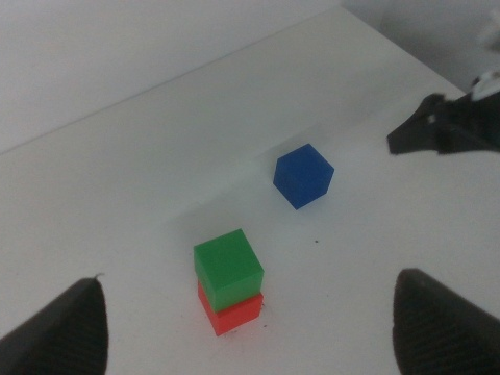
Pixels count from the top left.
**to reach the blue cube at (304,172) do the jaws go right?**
Yes.

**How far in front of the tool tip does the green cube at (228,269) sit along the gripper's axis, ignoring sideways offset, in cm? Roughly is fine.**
Approximately 26cm.

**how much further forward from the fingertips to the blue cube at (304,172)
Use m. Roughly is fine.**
Approximately 0.42m.

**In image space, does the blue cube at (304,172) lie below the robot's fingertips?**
No.

